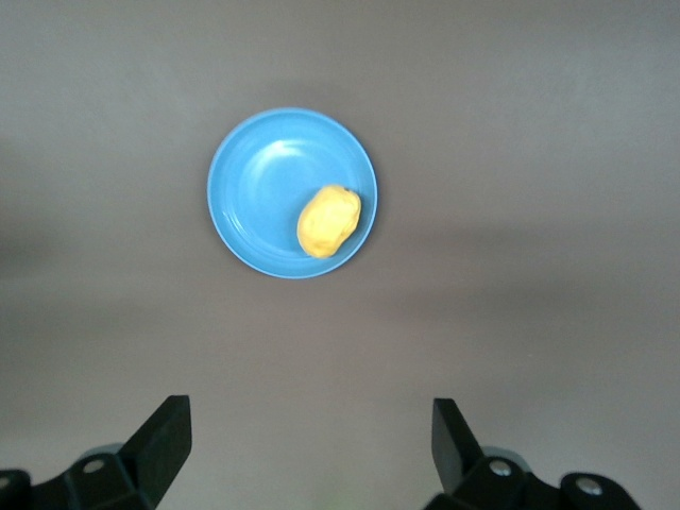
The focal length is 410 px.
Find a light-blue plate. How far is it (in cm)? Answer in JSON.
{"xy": [284, 153], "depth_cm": 48.8}
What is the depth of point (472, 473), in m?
0.104
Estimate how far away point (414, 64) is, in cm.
47.0
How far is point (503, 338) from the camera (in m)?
0.554
